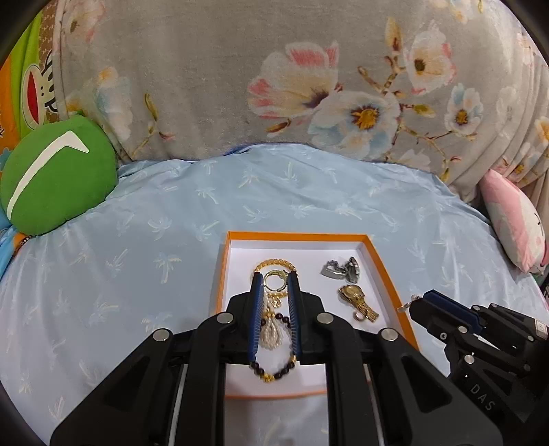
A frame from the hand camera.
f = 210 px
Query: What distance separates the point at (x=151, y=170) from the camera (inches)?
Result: The distance between the camera and the point at (x=151, y=170) comes out to 16.0in.
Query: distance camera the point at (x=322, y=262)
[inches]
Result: The picture puts the point at (x=322, y=262) at a depth of 11.4in.
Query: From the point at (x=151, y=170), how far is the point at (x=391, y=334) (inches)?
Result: The distance from the point at (x=151, y=170) to the point at (x=391, y=334) is 19.5in.
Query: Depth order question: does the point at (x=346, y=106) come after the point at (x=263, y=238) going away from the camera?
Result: yes
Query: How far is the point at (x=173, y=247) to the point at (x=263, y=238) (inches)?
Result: The point at (x=173, y=247) and the point at (x=263, y=238) sit about 5.2in from each other.
